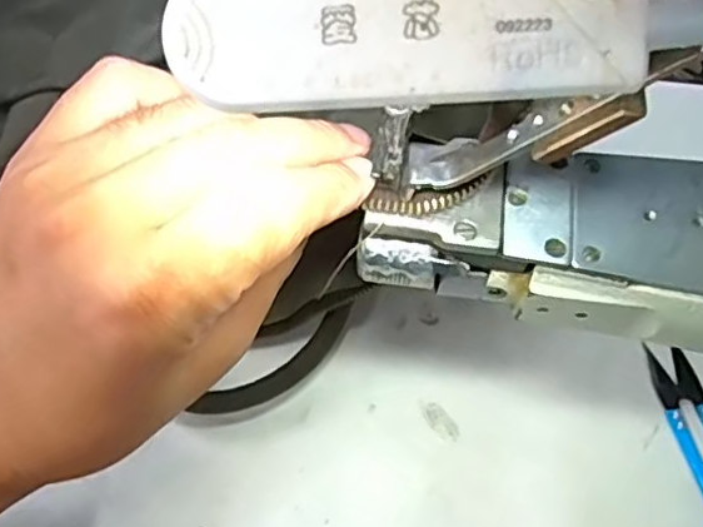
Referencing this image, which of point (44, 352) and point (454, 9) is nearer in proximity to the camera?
point (454, 9)

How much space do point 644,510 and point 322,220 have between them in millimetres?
217

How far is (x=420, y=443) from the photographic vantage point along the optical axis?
1.094 ft

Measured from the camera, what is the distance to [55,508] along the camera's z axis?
1.017ft

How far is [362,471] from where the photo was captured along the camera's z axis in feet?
1.070

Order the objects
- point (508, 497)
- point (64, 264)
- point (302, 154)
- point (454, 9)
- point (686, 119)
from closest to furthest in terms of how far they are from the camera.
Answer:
point (454, 9) → point (64, 264) → point (302, 154) → point (508, 497) → point (686, 119)

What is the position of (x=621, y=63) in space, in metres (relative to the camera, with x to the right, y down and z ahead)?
(0.043, -0.032, 0.115)

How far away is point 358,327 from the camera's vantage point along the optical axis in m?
0.360

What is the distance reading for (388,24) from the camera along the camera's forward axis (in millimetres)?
114

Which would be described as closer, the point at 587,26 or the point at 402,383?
the point at 587,26

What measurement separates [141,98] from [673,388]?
0.896 ft

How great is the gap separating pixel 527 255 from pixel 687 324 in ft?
0.185

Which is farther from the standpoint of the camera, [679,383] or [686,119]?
[686,119]

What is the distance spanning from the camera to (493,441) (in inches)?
13.13

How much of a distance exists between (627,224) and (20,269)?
175mm

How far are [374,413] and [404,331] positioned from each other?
0.045 m

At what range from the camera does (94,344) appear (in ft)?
0.529

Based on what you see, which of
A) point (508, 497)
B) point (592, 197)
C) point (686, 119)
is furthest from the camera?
point (686, 119)

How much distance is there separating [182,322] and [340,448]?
0.181m

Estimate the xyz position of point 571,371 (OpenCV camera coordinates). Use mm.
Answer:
(105, 52, 347)

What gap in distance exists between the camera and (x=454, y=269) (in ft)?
0.765

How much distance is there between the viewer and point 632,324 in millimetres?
236

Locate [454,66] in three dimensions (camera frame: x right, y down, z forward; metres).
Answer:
(0.017, -0.031, 0.116)
